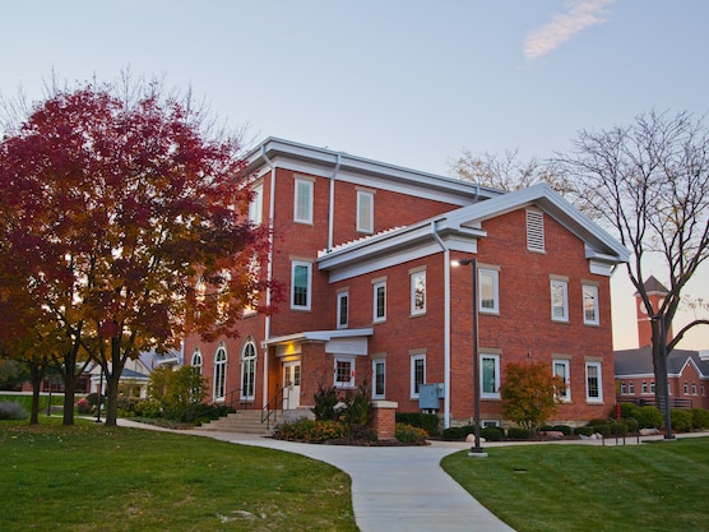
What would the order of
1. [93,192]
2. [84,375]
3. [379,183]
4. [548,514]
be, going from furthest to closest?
[84,375] > [379,183] > [93,192] > [548,514]

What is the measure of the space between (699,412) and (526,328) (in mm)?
10276

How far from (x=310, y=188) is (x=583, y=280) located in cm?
1235

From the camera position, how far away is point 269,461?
15.2 meters

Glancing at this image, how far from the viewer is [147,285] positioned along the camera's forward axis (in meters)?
20.6

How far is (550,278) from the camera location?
97.1 ft

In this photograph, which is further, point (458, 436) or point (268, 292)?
point (268, 292)

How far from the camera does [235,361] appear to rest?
1345 inches

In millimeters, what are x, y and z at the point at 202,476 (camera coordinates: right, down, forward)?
(-2457, 3393, 12083)

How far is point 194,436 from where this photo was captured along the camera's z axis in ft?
71.2

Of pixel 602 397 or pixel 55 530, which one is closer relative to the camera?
pixel 55 530

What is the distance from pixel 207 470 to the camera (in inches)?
508

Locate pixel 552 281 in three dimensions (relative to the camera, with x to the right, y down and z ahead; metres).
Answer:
(7.89, 0.61, 29.73)

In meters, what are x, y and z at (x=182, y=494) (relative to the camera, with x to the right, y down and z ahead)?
(-2.44, 3.25, 10.68)

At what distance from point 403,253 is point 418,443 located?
863 centimetres

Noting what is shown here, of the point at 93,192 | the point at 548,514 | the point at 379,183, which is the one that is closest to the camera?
the point at 548,514

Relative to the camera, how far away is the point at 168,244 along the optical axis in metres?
20.9

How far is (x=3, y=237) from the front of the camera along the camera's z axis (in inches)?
797

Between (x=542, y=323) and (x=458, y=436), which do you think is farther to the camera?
(x=542, y=323)

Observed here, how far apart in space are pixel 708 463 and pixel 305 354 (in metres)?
16.0

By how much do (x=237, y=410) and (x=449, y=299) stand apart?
39.2 ft

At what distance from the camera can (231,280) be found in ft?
76.9

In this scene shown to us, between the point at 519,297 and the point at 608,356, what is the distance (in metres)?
5.37
